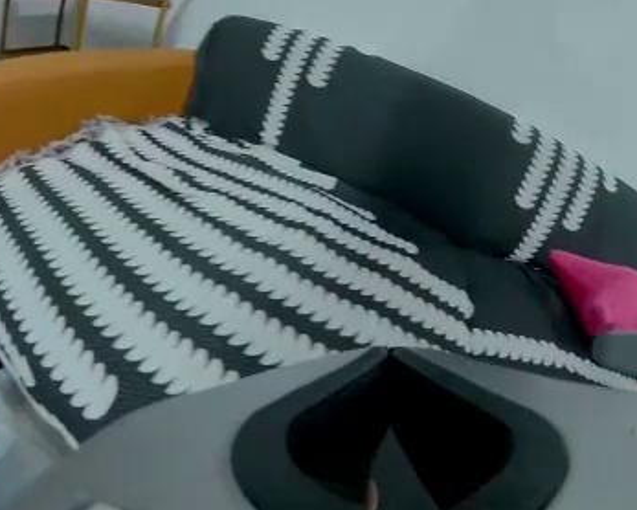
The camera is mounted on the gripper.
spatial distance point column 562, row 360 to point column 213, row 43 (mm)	923
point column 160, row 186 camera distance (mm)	401
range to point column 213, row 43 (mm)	542
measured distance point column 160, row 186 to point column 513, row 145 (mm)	644
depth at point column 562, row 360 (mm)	296
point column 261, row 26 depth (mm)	504
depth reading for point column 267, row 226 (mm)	401
